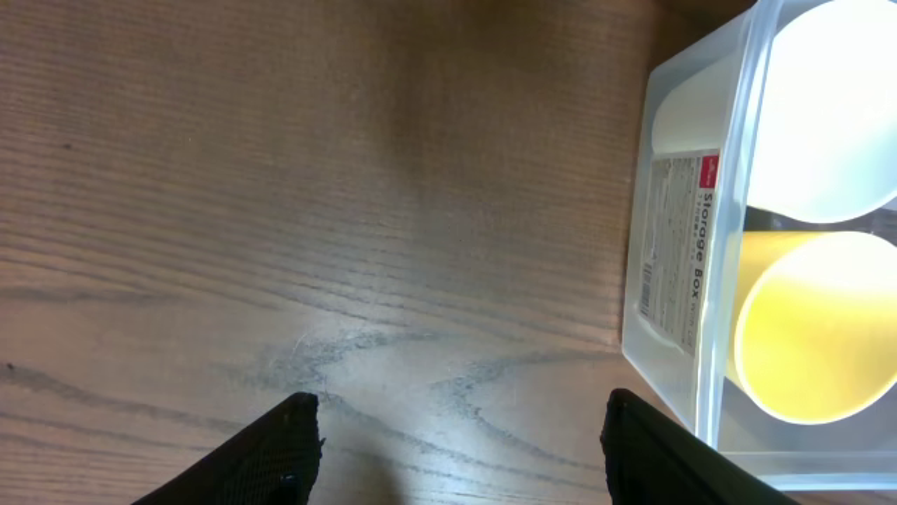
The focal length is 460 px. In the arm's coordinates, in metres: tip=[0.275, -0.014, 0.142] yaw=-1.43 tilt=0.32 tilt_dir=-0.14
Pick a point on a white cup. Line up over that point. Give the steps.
White cup: at (823, 174)
Going straight down, the gripper lands at: (424, 272)
Error right in the image: about 0.149 m
Error up in the image: about 0.054 m
Image right, in the arm's axes = (cos(yaw), sin(yaw)) = (cos(-1.43), sin(-1.43)) = (0.140, -0.990)
Image up, in the arm's axes = (-sin(yaw), cos(yaw)) = (0.990, 0.140)
Move = error right * image right + error up * image up = 0.149 * (0.140, -0.990) + 0.054 * (0.990, 0.140) = (0.074, -0.140) m
New position = tip + move = (0.275, -0.014) + (0.074, -0.140) = (0.349, -0.154) m
Length of the move = sqrt(0.074^2 + (-0.140)^2) = 0.158 m
Lined up before the move (within 0.02 m)? 0.158 >= 0.02, so no
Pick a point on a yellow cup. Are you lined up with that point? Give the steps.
Yellow cup: at (815, 321)
Going straight down, the gripper lands at: (424, 272)
Error right in the image: about 0.172 m
Error up in the image: about -0.011 m
Image right, in the arm's axes = (cos(yaw), sin(yaw)) = (cos(-1.43), sin(-1.43)) = (0.140, -0.990)
Image up, in the arm's axes = (-sin(yaw), cos(yaw)) = (0.990, 0.140)
Move = error right * image right + error up * image up = 0.172 * (0.140, -0.990) + (-0.011) * (0.990, 0.140) = (0.013, -0.172) m
New position = tip + move = (0.275, -0.014) + (0.013, -0.172) = (0.288, -0.186) m
Length of the move = sqrt(0.013^2 + (-0.172)^2) = 0.172 m
Lined up (within 0.02 m)? 0.172 >= 0.02, so no
